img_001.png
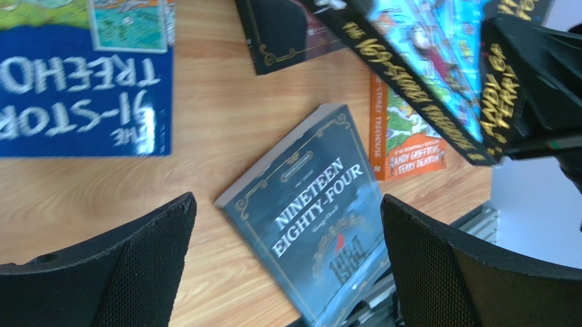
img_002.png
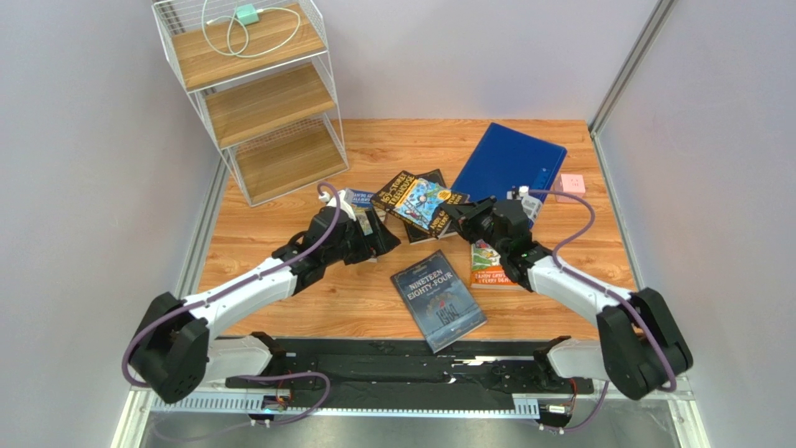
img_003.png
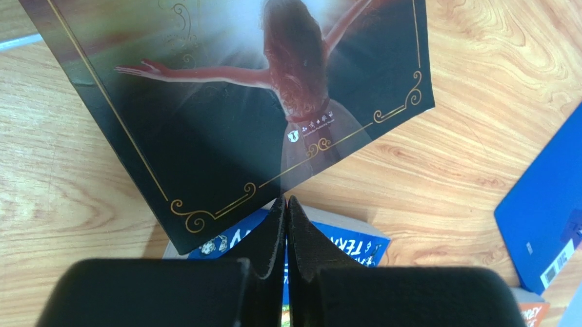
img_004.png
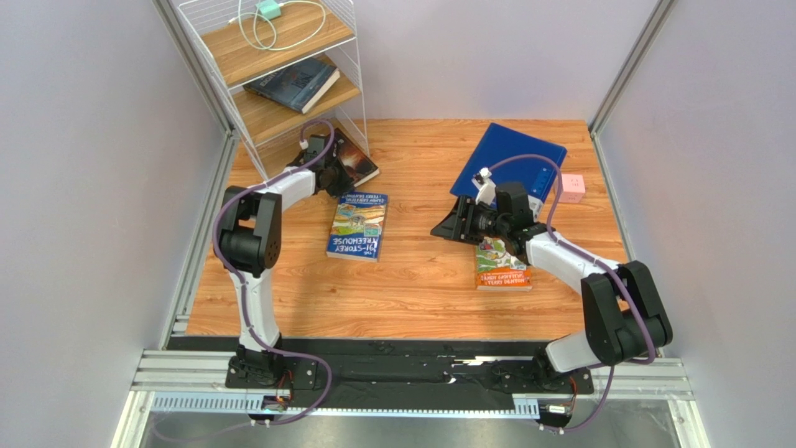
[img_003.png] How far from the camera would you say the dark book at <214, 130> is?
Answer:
12.4 cm
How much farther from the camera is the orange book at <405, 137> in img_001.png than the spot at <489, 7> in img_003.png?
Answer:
16.1 cm
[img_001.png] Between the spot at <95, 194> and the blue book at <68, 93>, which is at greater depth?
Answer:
The spot at <95, 194>
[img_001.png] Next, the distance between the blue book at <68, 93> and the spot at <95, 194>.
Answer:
6.7 cm
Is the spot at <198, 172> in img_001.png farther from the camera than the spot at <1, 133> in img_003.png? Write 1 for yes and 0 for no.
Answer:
1
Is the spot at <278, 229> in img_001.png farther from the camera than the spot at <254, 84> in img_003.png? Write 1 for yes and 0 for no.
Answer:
1
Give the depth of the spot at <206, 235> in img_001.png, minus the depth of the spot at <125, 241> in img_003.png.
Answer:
10.4 cm
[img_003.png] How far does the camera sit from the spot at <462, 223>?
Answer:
29.3 cm
